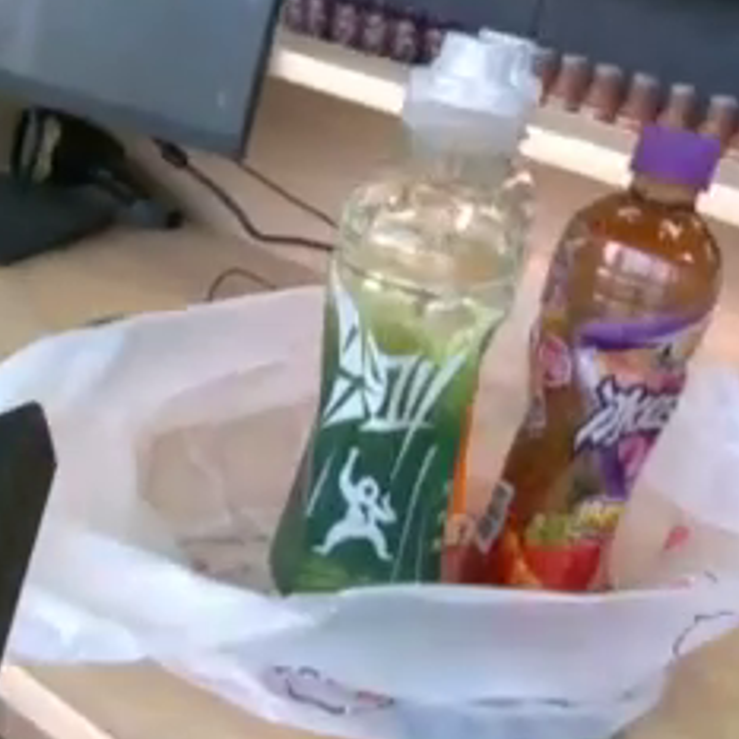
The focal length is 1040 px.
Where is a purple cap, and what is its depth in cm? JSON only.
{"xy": [677, 156], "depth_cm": 36.9}
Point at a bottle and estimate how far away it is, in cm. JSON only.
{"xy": [436, 220], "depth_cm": 34.1}
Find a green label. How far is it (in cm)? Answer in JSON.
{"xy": [372, 486], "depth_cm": 38.1}
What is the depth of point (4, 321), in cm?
64.6
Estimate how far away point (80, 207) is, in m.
0.84
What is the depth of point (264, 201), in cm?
88.3
